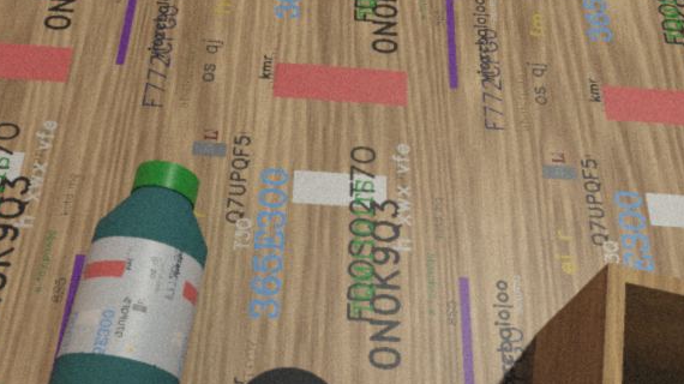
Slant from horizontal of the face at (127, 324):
12°
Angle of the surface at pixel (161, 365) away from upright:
38°
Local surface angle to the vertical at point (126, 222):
76°
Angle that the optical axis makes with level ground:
59°
